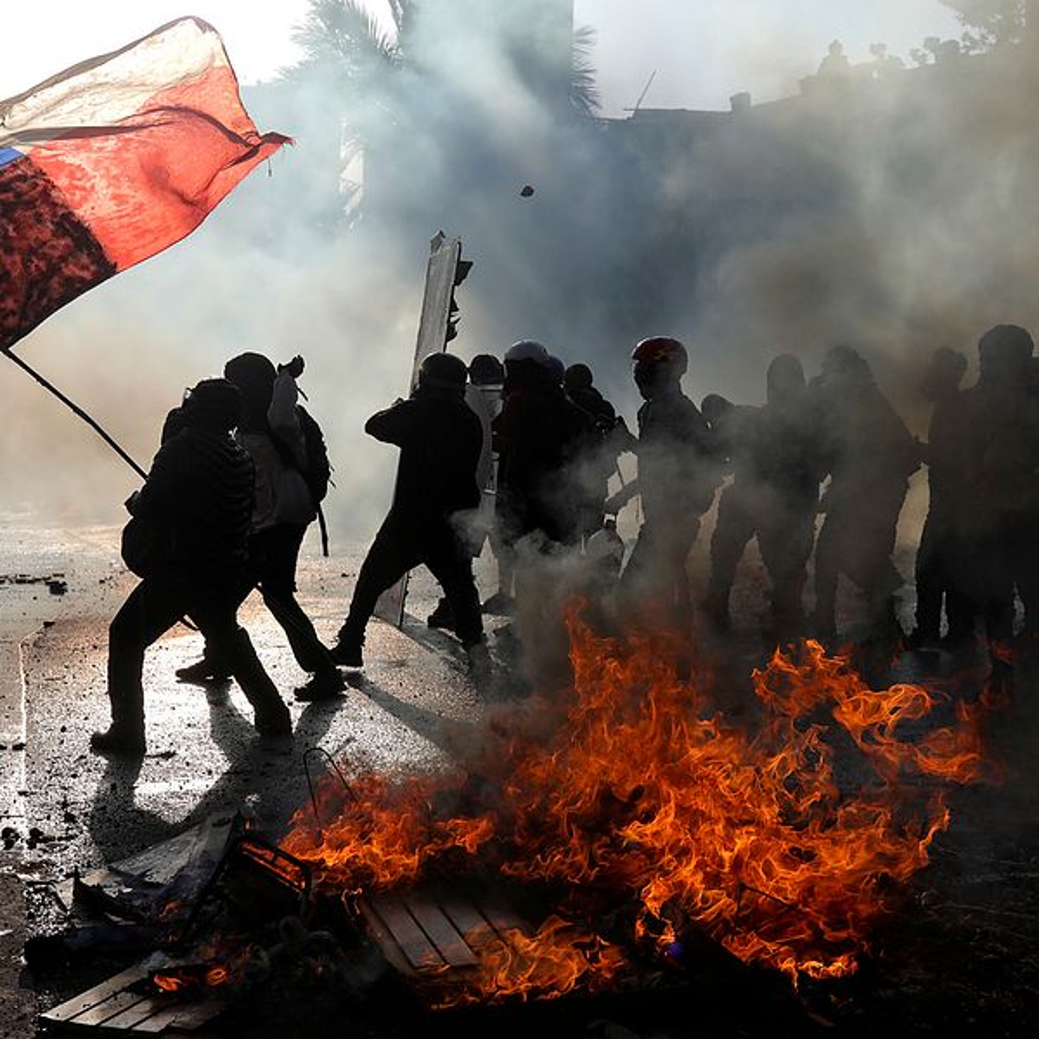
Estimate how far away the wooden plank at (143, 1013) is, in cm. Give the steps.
Edges: (107, 1020), (167, 1025)
Actual size ~ 15.1 cm
Size in the image = sqrt((167 - 107)**2 + (1025 - 1020)**2) = 60 px
Focal length ~ 1280 px
Distance = focal length * actual size / size in the image = 1280 * 15.1 / 60 = 322.1 cm
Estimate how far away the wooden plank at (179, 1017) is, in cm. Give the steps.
Edges: (136, 1025), (221, 1013)
Actual size ~ 21.7 cm
Size in the image = sqrt((221 - 136)**2 + (1025 - 1013)**2) = 86 px
Distance = focal length * actual size / size in the image = 1280 * 21.7 / 86 = 323.0 cm
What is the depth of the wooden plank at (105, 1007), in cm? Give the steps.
Edges: (72, 1022), (145, 998)
Actual size ~ 19.3 cm
Size in the image = sqrt((145 - 72)**2 + (1022 - 998)**2) = 77 px
Distance = focal length * actual size / size in the image = 1280 * 19.3 / 77 = 320.8 cm
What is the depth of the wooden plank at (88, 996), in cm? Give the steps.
Edges: (49, 1022), (143, 972)
Actual size ~ 27.4 cm
Size in the image = sqrt((143 - 49)**2 + (1022 - 972)**2) = 106 px
Distance = focal length * actual size / size in the image = 1280 * 27.4 / 106 = 330.9 cm
